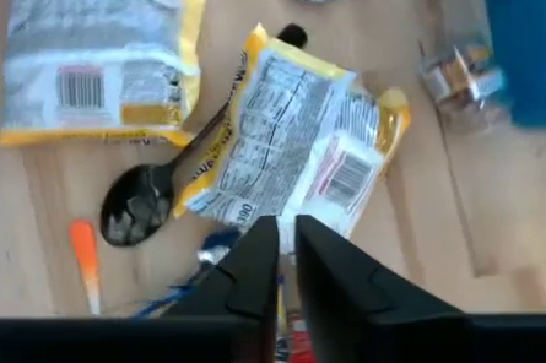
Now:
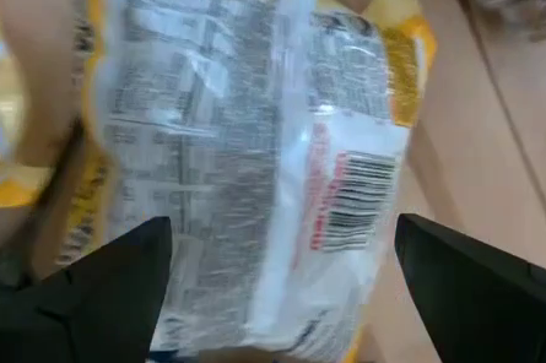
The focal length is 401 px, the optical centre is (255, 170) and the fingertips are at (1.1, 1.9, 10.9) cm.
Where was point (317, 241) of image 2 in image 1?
[323, 190]
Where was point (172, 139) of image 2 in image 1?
[270, 124]
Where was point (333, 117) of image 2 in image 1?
[343, 134]
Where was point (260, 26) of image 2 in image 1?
[321, 89]
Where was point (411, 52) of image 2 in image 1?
[394, 121]
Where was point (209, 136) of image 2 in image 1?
[286, 127]
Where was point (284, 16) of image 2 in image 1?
[333, 88]
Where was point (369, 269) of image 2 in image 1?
[349, 220]
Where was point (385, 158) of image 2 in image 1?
[367, 163]
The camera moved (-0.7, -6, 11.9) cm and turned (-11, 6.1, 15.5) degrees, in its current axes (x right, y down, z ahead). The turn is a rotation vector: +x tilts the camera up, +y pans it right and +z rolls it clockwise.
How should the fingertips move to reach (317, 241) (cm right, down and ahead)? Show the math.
Match in image 1: (323, 190)
Lens distortion: small
Without the rotation = (323, 190) rotated by (11, -6.1, -15.5) degrees = (273, 100)
Shift in y = 100 − 241 = -141 px
Pixels from centre = 100 − 170 = -70 px
Depth = (focal length × move down − pixels from centre × move ahead) / shift = (401 × (-6) − (-70) × 11.9) / (-141) = (-2406 − (-833)) / (-141) = -1573 / (-141) = 11.2 cm
Right of the camera = (x − centre x) × depth / focal length = (317 − 255) × 11.2 / 401 = 1.7 cm
Down from the camera = (y − centre y) × depth / focal length = (241 − 170) × 11.2 / 401 = 2.0 cm
From the fingertips = (right, down, depth) − fingertips = (1.7, 2.0, 11.2) − (1.1, 1.9, 10.9) = (0.6, 0.1, 0.3) cm
Between the fingers? yes
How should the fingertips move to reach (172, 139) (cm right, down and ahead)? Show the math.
Match in image 1: (270, 124)
Lens distortion: small
Without the rotation = (270, 124) rotated by (11, -6.1, -15.5) degrees = (203, 47)
Shift in y = 47 − 139 = -92 px
Pixels from centre = 47 − 170 = -123 px
Depth = (focal length × move down − pixels from centre × move ahead) / shift = (401 × (-6) − (-123) × 11.9) / (-92) = (-2406 − (-1463.7)) / (-92) = -942.3 / (-92) = 10.2 cm
Right of the camera = (x − centre x) × depth / focal length = (172 − 255) × 10.2 / 401 = -2.1 cm
Down from the camera = (y − centre y) × depth / focal length = (139 − 170) × 10.2 / 401 = -0.8 cm
From the fingertips = (right, down, depth) − fingertips = (-2.1, -0.8, 10.2) − (1.1, 1.9, 10.9) = (-3.2, -2.7, -0.7) cm
Between the fingers? no
